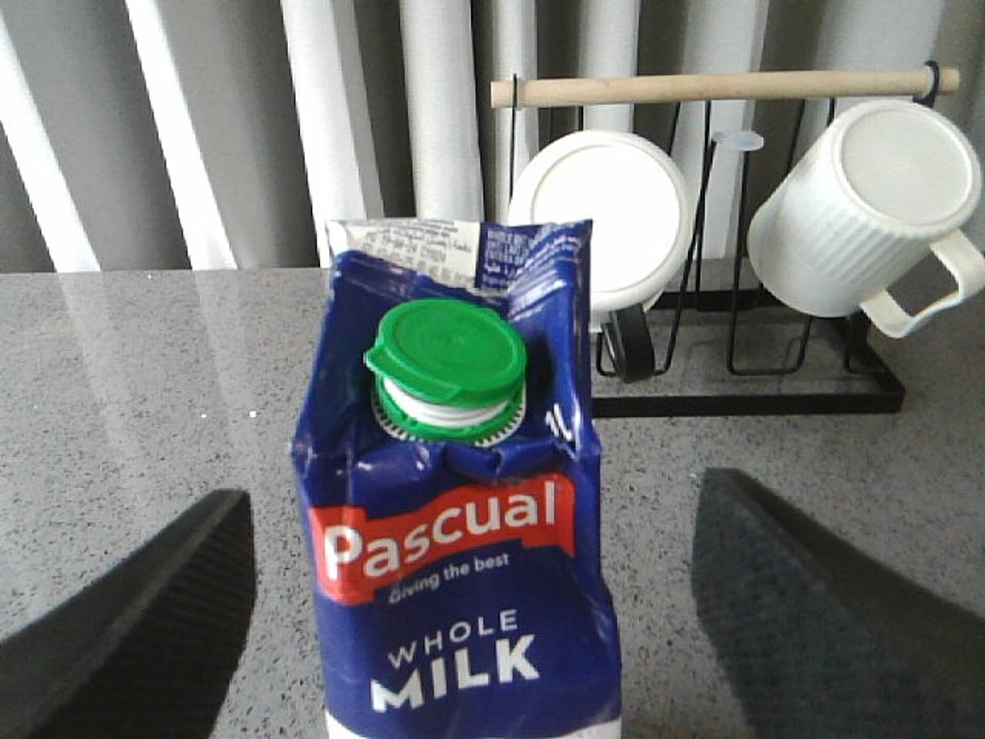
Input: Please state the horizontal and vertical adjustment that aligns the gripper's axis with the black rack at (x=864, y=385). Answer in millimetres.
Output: Right by 221 millimetres, down by 110 millimetres.
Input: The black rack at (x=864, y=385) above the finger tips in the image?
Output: Yes.
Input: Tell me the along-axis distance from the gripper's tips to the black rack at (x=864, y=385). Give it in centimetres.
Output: Approximately 30.7 centimetres.
